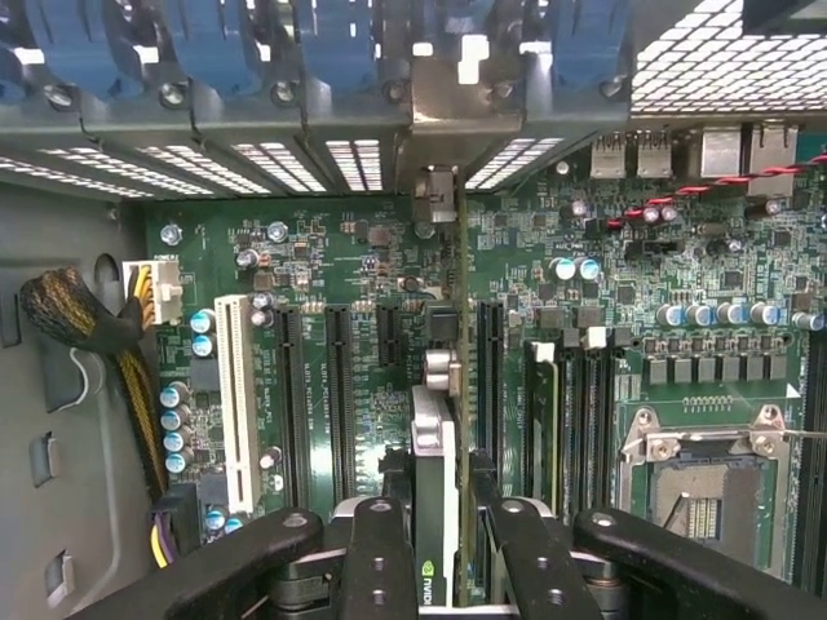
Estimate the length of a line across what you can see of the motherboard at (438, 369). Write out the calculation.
Actual size ~ 27.5 cm
Opposite edges: (159, 365), (807, 375)
Apparent size = sqrt((807 - 159)**2 + (375 - 365)**2) = 648 px
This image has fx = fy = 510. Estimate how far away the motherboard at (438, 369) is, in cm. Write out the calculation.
Depth = focal length * actual size / apparent size = 510 * 27.5 / 648 = 21.6 cm
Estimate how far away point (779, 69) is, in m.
0.13
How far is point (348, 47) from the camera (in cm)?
8.2
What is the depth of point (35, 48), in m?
0.09
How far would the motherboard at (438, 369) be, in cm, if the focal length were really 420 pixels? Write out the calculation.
Depth = focal length * actual size / apparent size = 420 * 27.5 / 648 = 17.8 cm
